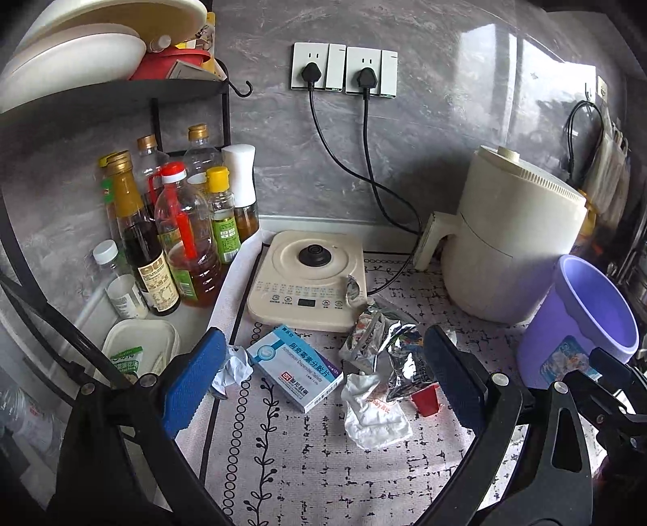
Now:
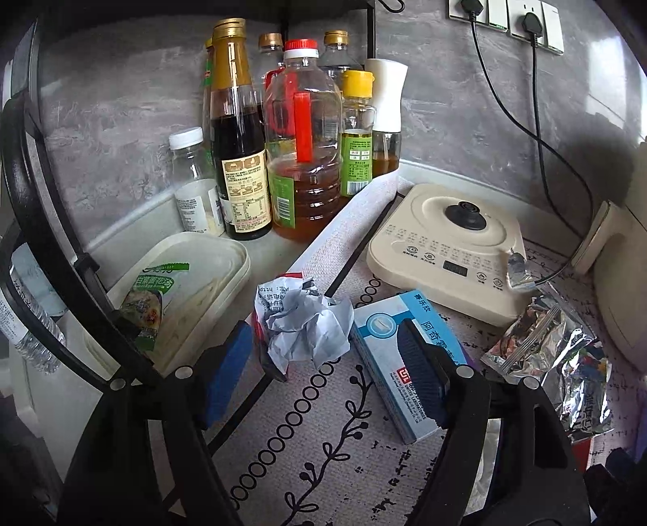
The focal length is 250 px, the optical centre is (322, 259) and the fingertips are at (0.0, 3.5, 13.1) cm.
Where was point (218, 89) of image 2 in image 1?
[122, 216]
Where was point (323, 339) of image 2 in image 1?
[236, 370]
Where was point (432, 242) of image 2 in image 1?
[289, 287]
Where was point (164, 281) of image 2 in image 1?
[133, 363]
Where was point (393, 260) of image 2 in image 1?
[264, 309]
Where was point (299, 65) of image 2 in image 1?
[174, 188]
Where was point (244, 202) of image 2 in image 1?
[159, 291]
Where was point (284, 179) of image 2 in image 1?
[182, 271]
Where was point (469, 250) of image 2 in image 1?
[316, 284]
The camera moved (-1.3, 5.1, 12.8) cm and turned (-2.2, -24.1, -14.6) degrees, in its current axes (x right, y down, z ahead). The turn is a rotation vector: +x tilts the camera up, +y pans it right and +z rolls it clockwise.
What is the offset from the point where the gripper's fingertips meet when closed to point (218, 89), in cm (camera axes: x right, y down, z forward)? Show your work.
Match in image 1: (122, 216)
Lens distortion: too large to triangulate
Depth by eye ≈ 18.3 cm
Right of the camera ≈ -10.0 cm
Down from the camera ≈ -16.3 cm
From the fingertips = (right, down, depth) - fingertips = (-10.0, -16.3, 18.3) - (0.0, 3.5, 13.1) = (-10.0, -19.8, 5.2) cm
Would the fingertips close on that exact spot? no
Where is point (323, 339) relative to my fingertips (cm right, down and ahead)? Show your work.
Match in image 1: (236, 370)
Lens distortion: too large to triangulate
Depth by eye ≈ 12.6 cm
Right of the camera ≈ 0.0 cm
Down from the camera ≈ 4.2 cm
From the fingertips = (right, down, depth) - fingertips = (0.0, 4.2, 12.6) - (0.0, 3.5, 13.1) = (0.0, 0.7, -0.5) cm
Would the fingertips close on that exact spot? yes
